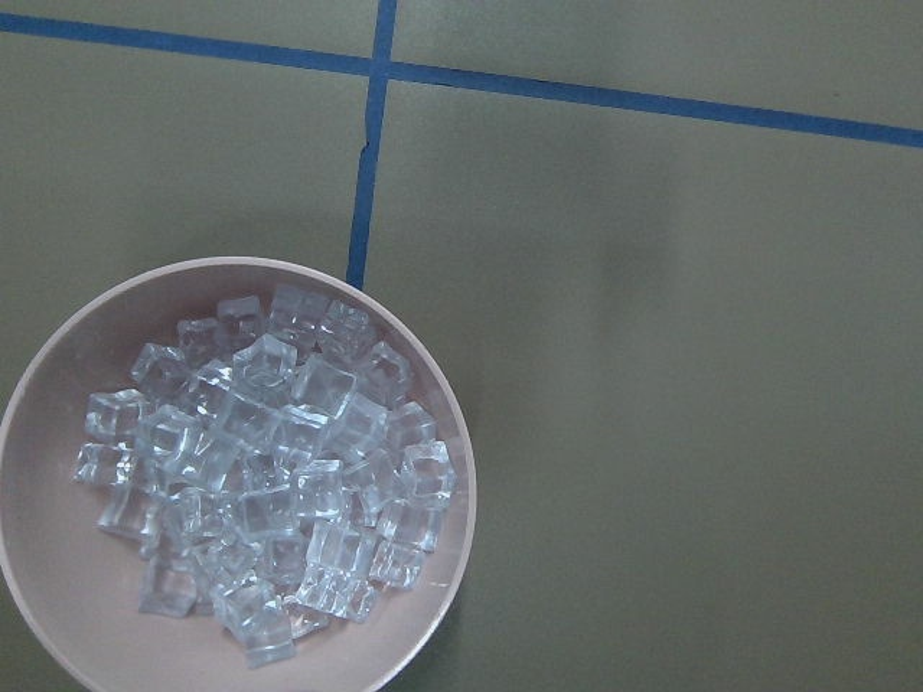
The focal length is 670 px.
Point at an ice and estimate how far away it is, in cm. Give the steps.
Location: (113, 414)
Edges: (118, 391), (118, 440)
Span in pixels = 440 − 391 = 49 px
Real span ≈ 2.4 cm
Depth = focal length × real span ÷ span in pixels = 670 × 2.4 ÷ 49 = 32.8 cm
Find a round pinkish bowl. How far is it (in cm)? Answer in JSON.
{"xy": [72, 575], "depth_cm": 30.9}
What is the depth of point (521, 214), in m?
0.381
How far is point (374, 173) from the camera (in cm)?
37.8
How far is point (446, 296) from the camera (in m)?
0.380
